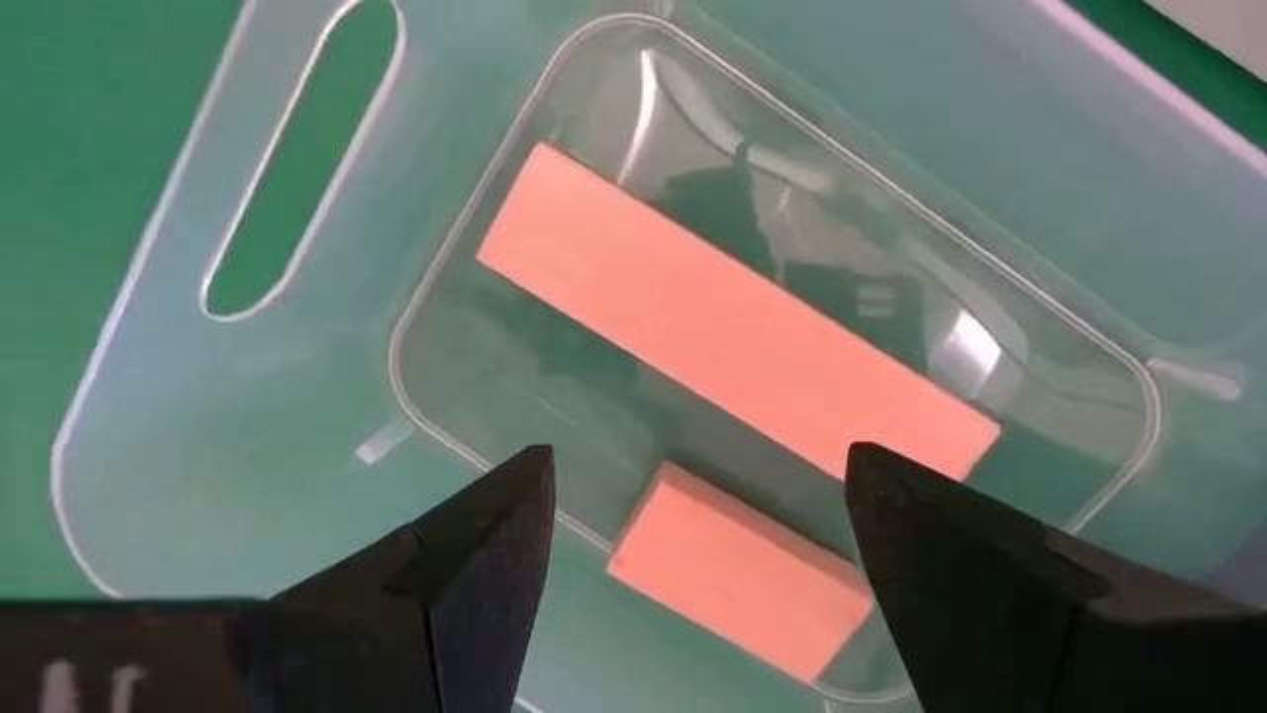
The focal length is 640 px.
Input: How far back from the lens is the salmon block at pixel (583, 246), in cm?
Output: 14 centimetres
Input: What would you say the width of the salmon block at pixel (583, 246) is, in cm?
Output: 3 centimetres
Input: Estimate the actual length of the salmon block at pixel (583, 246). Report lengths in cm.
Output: 12 centimetres
